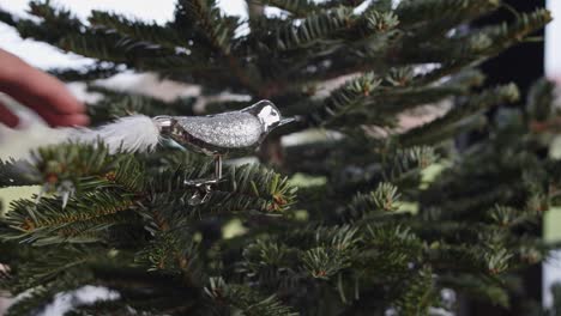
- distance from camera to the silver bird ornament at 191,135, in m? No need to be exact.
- 0.63 m
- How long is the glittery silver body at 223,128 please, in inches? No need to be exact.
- 4 in
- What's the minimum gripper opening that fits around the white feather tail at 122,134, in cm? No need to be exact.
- 2 cm
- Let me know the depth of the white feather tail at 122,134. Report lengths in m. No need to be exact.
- 0.60 m
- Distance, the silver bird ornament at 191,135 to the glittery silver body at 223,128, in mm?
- 26 mm
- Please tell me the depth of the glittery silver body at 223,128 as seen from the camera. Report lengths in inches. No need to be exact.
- 25 in
